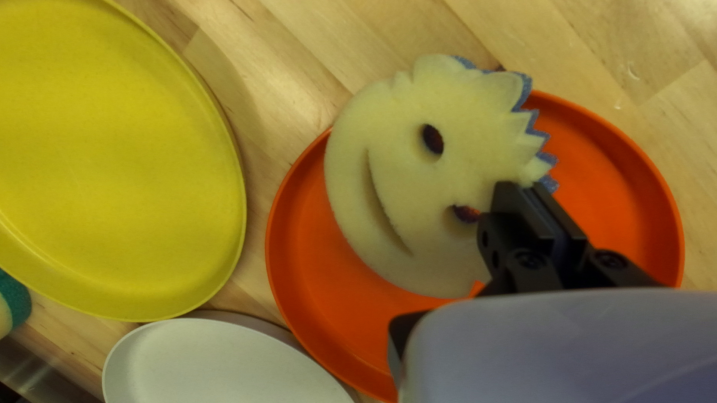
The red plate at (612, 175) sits 225 mm from the camera.
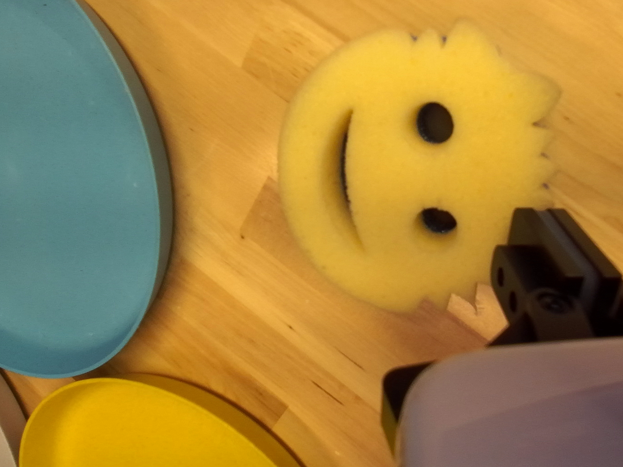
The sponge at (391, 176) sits 172 mm from the camera.
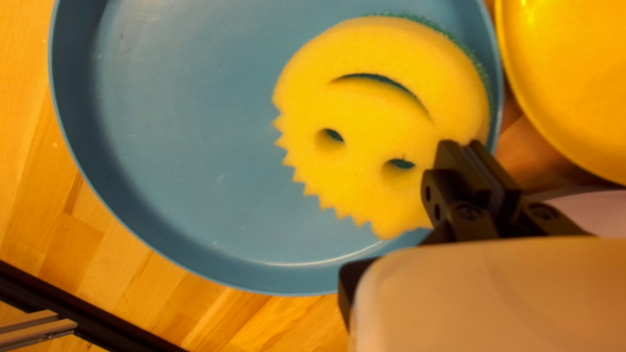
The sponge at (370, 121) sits 156 mm from the camera.
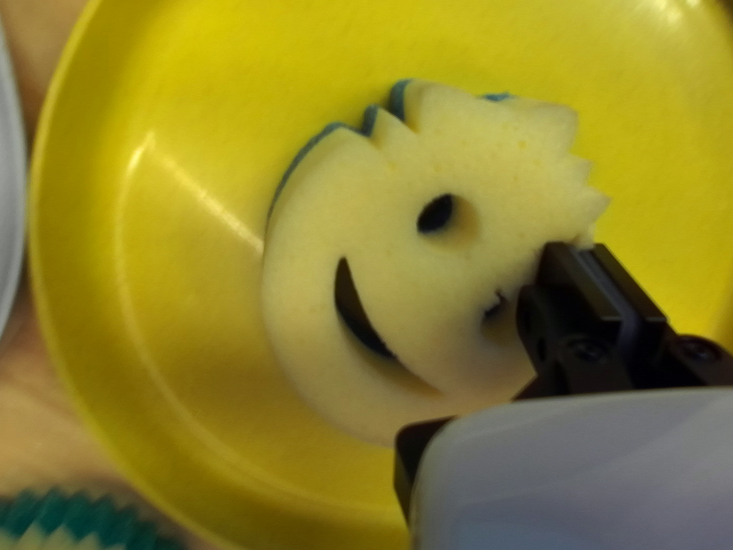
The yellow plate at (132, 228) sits 171 mm from the camera.
